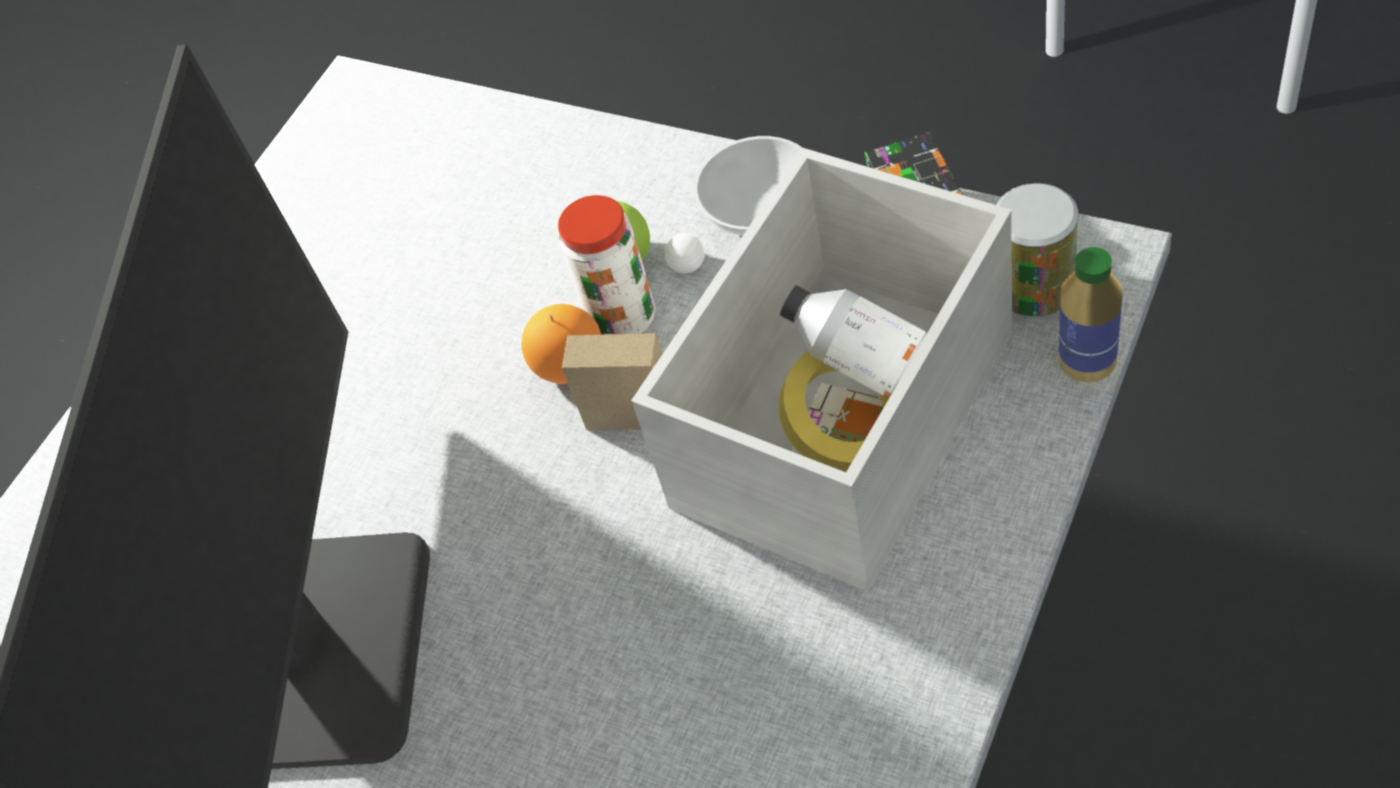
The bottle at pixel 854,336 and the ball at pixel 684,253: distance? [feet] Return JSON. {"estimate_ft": 0.9}
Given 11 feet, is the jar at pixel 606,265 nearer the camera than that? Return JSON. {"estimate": true}
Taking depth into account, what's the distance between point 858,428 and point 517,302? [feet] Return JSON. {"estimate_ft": 1.3}
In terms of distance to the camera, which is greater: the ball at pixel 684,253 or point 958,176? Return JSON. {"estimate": "point 958,176"}
